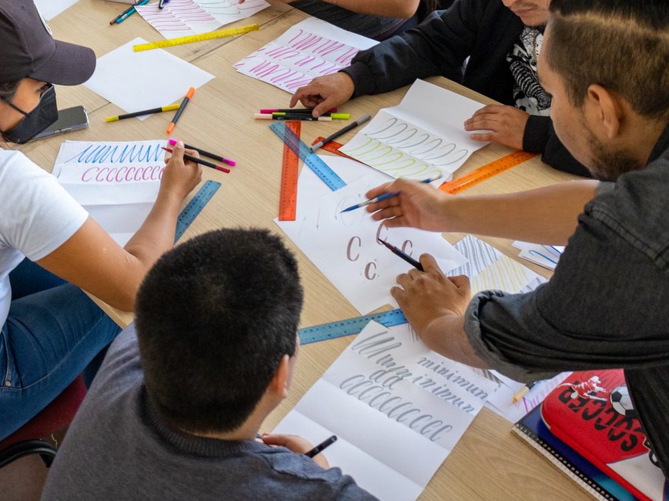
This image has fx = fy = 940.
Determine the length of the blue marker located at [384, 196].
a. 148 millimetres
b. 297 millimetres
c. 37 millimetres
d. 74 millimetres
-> a
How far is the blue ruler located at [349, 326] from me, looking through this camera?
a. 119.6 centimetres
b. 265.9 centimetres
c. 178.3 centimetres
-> a
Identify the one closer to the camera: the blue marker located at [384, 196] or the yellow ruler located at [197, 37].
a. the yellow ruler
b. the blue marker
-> b
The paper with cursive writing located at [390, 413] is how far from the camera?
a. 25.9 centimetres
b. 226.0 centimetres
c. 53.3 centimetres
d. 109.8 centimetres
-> d
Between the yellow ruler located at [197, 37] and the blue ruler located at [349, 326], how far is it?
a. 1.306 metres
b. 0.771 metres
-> b
